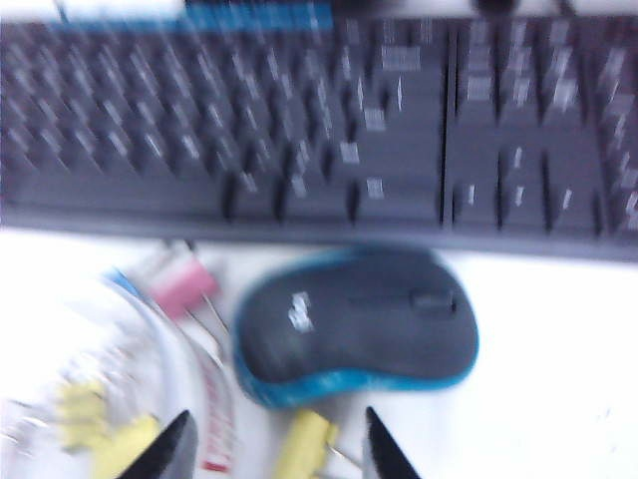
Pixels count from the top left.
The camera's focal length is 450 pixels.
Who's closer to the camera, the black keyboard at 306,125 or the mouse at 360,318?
mouse

